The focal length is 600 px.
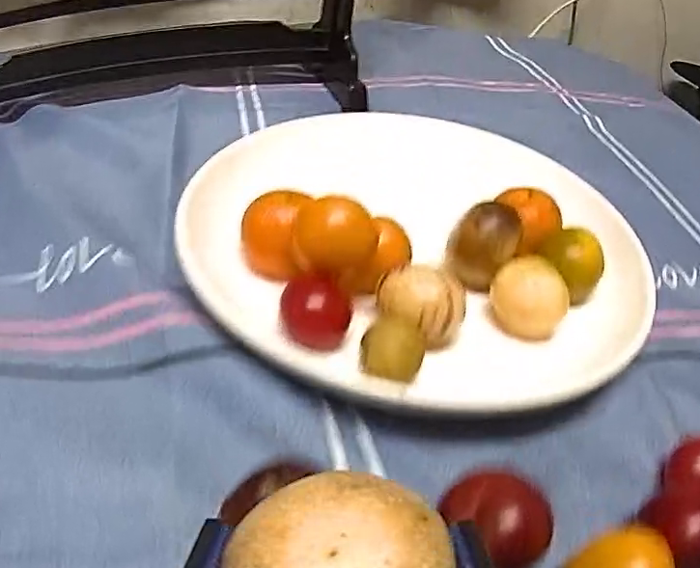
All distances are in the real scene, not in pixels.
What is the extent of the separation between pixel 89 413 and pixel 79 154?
241mm

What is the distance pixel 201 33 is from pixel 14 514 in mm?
425

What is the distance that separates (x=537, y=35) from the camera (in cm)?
118.6

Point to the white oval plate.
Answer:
(529,166)

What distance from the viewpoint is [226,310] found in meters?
0.240

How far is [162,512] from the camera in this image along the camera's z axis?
0.648ft

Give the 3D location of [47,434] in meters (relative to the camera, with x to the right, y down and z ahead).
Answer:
(-0.125, 0.058, 0.216)

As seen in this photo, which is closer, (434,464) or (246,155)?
(434,464)

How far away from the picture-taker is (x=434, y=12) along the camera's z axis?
3.745 ft

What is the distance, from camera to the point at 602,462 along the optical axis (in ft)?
0.776

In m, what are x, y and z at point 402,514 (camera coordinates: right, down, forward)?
(0.009, 0.040, 0.098)

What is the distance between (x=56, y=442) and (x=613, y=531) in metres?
0.217

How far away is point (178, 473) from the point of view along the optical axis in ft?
0.693

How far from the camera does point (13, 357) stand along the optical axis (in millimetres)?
245

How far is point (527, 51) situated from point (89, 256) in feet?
1.899

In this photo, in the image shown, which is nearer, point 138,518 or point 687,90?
point 138,518

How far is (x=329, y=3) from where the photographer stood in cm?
50.5

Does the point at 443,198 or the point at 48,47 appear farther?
the point at 48,47
